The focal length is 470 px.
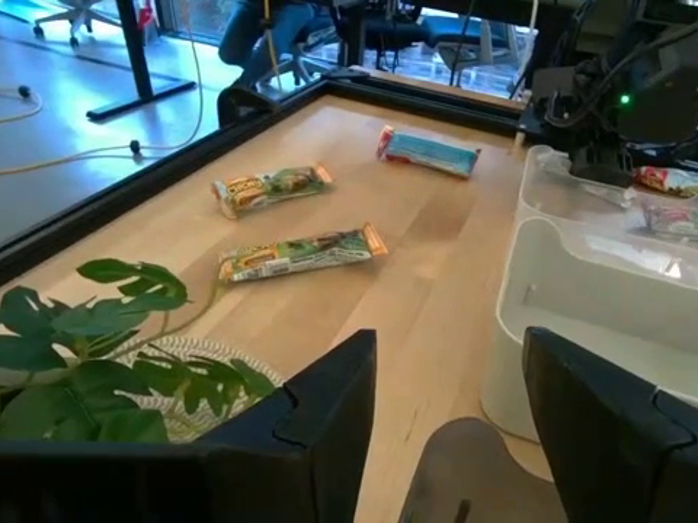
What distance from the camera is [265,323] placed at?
13.79 inches

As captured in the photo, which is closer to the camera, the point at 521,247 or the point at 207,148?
the point at 521,247

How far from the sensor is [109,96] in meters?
2.980

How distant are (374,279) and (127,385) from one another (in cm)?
23.6

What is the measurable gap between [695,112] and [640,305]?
16.9 cm

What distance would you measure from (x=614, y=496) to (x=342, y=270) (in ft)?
1.126

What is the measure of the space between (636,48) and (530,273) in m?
0.220

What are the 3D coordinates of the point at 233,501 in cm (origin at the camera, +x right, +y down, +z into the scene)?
(-0.9, 2.0, 3.9)

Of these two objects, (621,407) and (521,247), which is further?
(521,247)

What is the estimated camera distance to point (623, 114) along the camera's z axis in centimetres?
37.5

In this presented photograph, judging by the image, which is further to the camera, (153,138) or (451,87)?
(153,138)

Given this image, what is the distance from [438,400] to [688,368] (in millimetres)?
196

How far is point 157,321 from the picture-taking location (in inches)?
13.59

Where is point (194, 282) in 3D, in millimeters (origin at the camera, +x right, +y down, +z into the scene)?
(-121, 17, 382)

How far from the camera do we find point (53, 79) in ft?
10.262

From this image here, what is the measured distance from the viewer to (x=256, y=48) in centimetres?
267.0

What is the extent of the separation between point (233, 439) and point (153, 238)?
15.74 inches

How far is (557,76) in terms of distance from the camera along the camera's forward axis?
0.483 meters

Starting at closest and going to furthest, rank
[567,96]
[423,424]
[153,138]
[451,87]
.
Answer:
[423,424] → [567,96] → [451,87] → [153,138]

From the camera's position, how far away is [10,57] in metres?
3.378

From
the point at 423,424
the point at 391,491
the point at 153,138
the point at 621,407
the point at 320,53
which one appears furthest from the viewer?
the point at 320,53

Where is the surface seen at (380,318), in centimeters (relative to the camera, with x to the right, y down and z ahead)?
(2.5, 4.4, 35.9)

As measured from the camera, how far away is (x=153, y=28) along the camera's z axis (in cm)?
365.1
